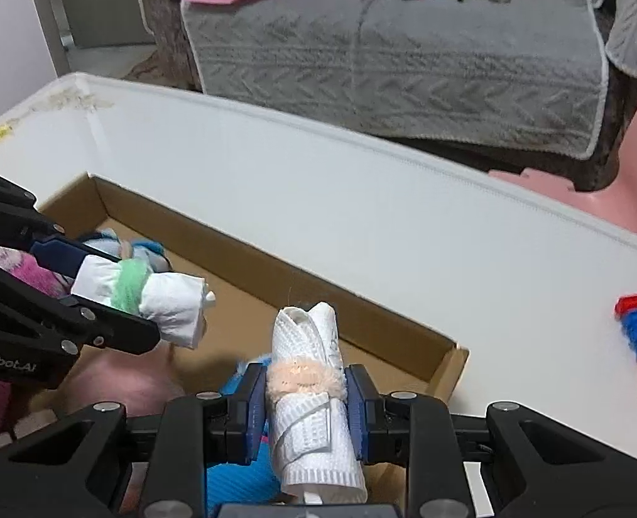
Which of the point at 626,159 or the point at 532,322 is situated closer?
the point at 532,322

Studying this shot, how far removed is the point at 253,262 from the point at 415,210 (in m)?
0.15

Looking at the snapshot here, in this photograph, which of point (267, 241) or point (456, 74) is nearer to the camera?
point (267, 241)

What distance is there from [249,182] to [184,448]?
1.136 ft

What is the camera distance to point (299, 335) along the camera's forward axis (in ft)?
0.47

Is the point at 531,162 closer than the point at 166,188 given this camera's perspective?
No

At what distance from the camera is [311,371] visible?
13.0 cm

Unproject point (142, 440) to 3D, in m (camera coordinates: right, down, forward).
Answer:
(-0.035, 0.037, 0.085)

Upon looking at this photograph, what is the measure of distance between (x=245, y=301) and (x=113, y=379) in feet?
0.35

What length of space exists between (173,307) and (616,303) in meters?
0.29

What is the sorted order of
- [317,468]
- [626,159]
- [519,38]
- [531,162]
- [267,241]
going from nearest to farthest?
[317,468] < [267,241] < [626,159] < [519,38] < [531,162]

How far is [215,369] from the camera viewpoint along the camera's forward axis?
0.891 ft

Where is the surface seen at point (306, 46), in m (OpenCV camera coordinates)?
(-0.026, -0.527, 1.076)

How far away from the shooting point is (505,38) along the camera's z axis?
33.57 inches

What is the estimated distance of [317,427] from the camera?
117mm

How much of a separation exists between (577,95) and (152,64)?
1.75 meters

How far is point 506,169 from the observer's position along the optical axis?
40.06 inches

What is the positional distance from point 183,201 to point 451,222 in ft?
0.74

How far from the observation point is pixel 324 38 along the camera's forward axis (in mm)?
1039

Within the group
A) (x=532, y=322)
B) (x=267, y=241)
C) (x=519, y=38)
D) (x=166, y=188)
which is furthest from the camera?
(x=519, y=38)

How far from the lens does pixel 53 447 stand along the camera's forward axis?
7.2 centimetres

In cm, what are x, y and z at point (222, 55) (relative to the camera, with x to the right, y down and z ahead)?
(-27.3, -58.3, 123.2)

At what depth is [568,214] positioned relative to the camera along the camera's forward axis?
13.95 inches
